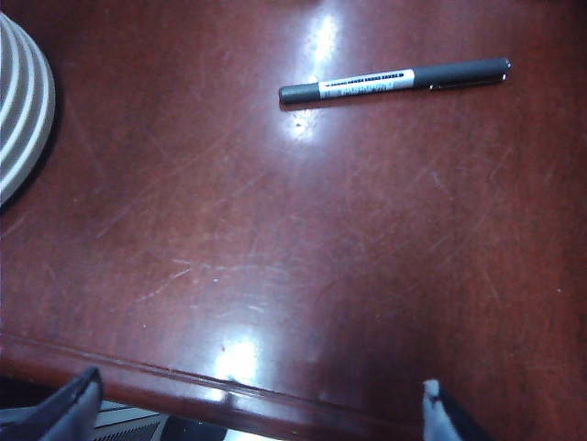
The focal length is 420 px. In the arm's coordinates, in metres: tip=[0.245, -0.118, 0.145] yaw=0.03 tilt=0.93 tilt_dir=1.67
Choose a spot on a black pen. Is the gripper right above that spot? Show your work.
Black pen: at (481, 71)
Where the gripper would land: (300, 400)
Error right in the picture ≈ 0.102 m
Error up in the picture ≈ 0.176 m
Picture right, in the arm's axes = (cos(yaw), sin(yaw)) = (cos(0.03), sin(0.03)) = (1.000, 0.030)
Picture up, in the arm's axes = (-sin(yaw), cos(yaw)) = (-0.030, 1.000)
Move = error right × picture right + error up × picture up = 0.102 × (1.000, 0.030) + 0.176 × (-0.030, 1.000) = (0.097, 0.179) m
Target = tip + move = (0.245, -0.118) + (0.097, 0.179) = (0.342, 0.061) m
Distance to move = √(0.097² + 0.179²) = 0.204 m
Lined up (within 0.02 m)? 0.204 ≥ 0.02, so no
